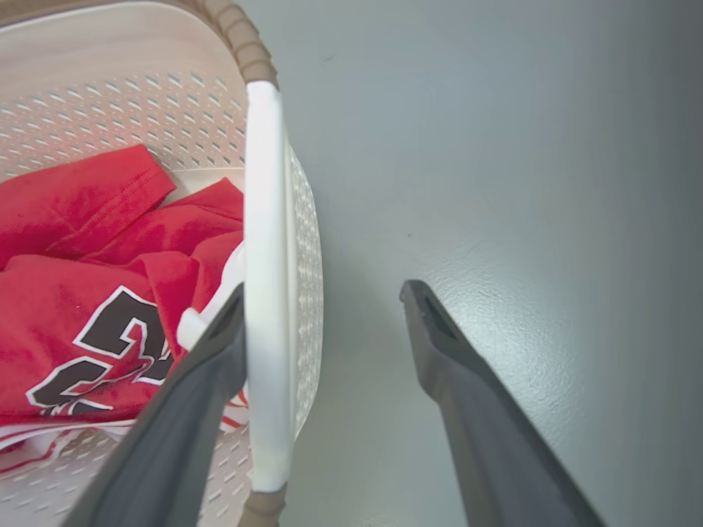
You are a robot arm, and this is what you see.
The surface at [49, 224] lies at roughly 19 centimeters from the camera.
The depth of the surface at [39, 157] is 20 centimeters.
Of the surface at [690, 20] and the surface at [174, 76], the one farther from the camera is the surface at [690, 20].
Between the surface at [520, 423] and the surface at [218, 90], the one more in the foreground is the surface at [520, 423].
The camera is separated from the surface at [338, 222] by 24 centimeters.
